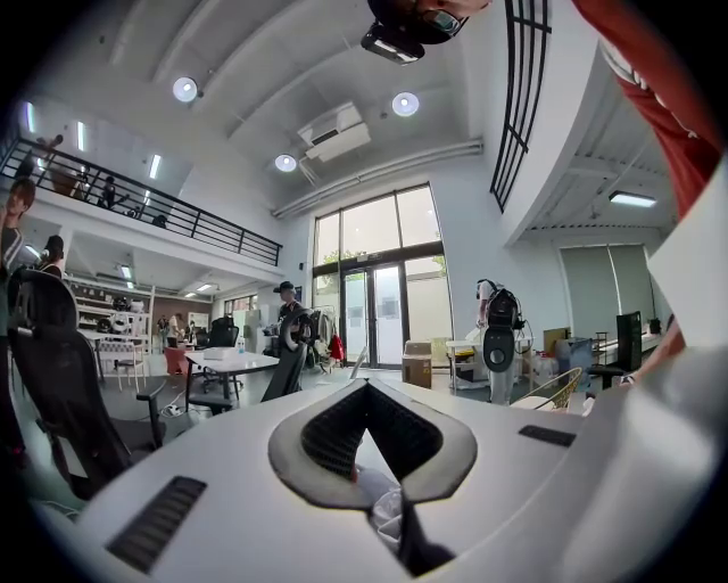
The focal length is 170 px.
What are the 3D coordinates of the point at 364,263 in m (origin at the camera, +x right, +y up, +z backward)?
(0.014, 0.765, -4.400)

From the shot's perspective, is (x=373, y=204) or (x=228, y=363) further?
(x=373, y=204)

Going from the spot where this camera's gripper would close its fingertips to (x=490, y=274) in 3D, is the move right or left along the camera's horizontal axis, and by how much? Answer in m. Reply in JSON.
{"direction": "right", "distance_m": 2.518}

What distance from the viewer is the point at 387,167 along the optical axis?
3783mm

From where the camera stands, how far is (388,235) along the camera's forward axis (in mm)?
4262

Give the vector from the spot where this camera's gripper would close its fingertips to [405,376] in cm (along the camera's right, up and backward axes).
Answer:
(74.2, -145.4, -276.9)

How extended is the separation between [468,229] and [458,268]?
89.4cm

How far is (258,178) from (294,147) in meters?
1.546

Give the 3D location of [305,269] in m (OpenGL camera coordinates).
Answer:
(-1.695, 0.688, -4.793)

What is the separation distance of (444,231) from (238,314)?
767.0 cm

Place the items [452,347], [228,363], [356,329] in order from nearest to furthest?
1. [228,363]
2. [452,347]
3. [356,329]

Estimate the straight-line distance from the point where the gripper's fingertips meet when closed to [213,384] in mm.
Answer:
4028

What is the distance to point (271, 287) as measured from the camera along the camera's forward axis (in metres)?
5.291

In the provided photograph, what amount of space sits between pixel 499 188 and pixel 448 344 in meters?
3.264

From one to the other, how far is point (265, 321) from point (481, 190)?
22.047ft

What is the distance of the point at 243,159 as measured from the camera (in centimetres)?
384.8

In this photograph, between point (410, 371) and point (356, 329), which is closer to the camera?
point (410, 371)

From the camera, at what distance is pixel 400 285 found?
13.224 feet

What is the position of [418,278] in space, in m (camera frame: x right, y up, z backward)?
(1.266, 0.344, -3.909)

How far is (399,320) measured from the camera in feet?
13.030

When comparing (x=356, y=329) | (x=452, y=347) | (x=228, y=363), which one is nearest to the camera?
(x=228, y=363)

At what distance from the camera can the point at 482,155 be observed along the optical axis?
3001 mm

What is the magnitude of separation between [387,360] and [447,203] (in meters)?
3.977

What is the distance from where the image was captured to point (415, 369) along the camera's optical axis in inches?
111.20

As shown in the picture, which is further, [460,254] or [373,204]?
[373,204]

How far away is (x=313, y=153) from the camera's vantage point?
3.546 metres

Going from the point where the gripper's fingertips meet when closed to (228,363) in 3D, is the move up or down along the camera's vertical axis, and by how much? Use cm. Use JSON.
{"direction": "down", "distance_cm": 59.4}
